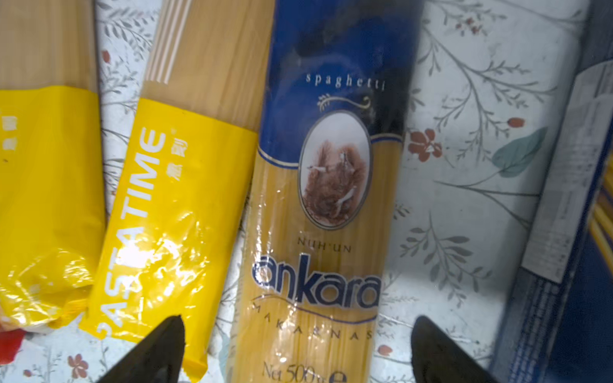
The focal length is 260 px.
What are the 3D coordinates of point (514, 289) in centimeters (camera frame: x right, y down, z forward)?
(11.3, 5.0, 14.7)

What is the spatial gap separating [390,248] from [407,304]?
3.3cm

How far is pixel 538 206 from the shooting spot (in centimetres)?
14.4

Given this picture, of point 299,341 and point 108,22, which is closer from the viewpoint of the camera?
point 299,341

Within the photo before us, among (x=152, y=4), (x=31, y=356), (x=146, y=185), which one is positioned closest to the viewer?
(x=146, y=185)

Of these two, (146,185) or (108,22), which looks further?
(108,22)

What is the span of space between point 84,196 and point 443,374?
0.724 ft

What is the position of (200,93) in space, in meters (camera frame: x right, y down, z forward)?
(-0.061, -0.053, 0.145)

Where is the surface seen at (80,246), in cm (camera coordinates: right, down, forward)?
(-15.3, 3.5, 17.1)

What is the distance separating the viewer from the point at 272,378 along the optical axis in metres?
0.139

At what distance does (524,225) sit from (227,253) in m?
0.175

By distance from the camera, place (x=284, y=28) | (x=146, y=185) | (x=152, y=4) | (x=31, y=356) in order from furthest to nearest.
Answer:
(x=31, y=356)
(x=152, y=4)
(x=146, y=185)
(x=284, y=28)

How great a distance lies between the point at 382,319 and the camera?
164 mm

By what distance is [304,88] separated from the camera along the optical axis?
5.16 inches

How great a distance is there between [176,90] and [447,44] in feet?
0.524

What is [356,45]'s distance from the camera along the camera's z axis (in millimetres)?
132

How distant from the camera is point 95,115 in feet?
0.589

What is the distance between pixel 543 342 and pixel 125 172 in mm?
232

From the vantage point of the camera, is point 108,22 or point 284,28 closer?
point 284,28

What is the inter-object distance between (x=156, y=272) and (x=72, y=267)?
6.8cm

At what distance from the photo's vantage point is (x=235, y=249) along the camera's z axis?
174mm

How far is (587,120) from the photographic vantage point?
126 millimetres

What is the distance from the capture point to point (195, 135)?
0.146 meters
